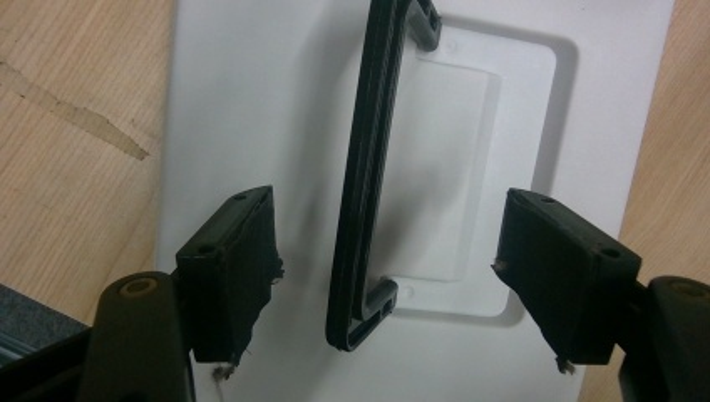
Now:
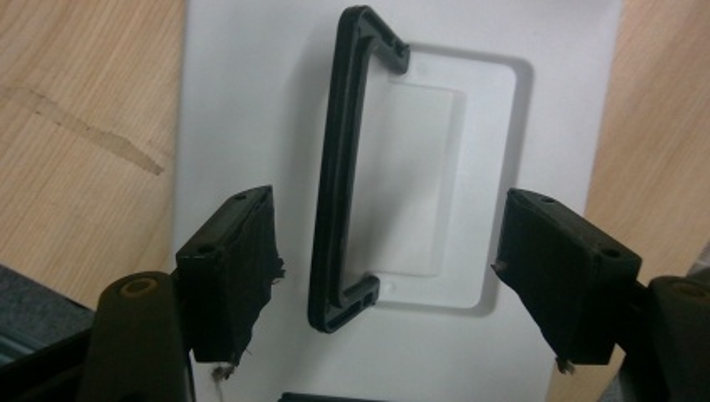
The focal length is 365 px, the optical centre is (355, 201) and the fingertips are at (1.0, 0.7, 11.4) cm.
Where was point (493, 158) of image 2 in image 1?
[527, 150]
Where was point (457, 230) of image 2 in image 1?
[485, 230]
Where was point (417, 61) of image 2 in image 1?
[448, 36]
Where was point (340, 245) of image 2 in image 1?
[366, 250]
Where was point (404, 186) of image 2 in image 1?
[430, 180]
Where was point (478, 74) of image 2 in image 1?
[515, 54]
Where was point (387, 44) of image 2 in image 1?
[424, 11]
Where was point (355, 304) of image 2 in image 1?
[375, 314]
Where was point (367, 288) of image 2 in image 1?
[386, 296]
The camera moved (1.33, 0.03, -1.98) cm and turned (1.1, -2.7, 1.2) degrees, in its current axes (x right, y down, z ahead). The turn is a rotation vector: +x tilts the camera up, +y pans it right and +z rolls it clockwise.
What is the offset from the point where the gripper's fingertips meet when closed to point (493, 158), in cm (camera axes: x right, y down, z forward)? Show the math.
In image 1: (527, 150)
Lens distortion: small
Corrected for the turn = (527, 150) rotated by (-1.1, 2.7, -1.2) degrees = (547, 152)
Disparity in x = 547 − 493 = 54 px
Pixels from centre = 547 − 355 = 192 px
Depth = (focal length × move right − pixels from centre × move ahead) / disparity = (365 × 1.33 − 192 × (-1.98)) / 54 = (485.45 − (-380.16)) / 54 = 865.61 / 54 = 16.0 cm
Right of the camera = (x − centre x) × depth / focal length = (493 − 355) × 16.0 / 365 = 6.0 cm
Down from the camera = (y − centre y) × depth / focal length = (158 − 201) × 16.0 / 365 = -1.9 cm
From the fingertips = (right, down, depth) − fingertips = (6.0, -1.9, 16.0) − (1.0, 0.7, 11.4) = (5.0, -2.6, 4.6) cm
If I closed now, would that point be between the fingertips? no
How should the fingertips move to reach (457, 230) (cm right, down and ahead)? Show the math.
In image 1: (485, 230)
Lens distortion: small
Corrected for the turn = (485, 230) rotated by (-1.1, 2.7, -1.2) degrees = (506, 235)
Disparity in x = 506 − 457 = 49 px
Pixels from centre = 506 − 355 = 151 px
Depth = (focal length × move right − pixels from centre × move ahead) / disparity = (365 × 1.33 − 151 × (-1.98)) / 49 = (485.45 − (-298.98)) / 49 = 784.43 / 49 = 16.0 cm
Right of the camera = (x − centre x) × depth / focal length = (457 − 355) × 16.0 / 365 = 4.5 cm
Down from the camera = (y − centre y) × depth / focal length = (230 − 201) × 16.0 / 365 = 1.3 cm
From the fingertips = (right, down, depth) − fingertips = (4.5, 1.3, 16.0) − (1.0, 0.7, 11.4) = (3.5, 0.6, 4.6) cm
If I closed now, would that point be between the fingertips? no
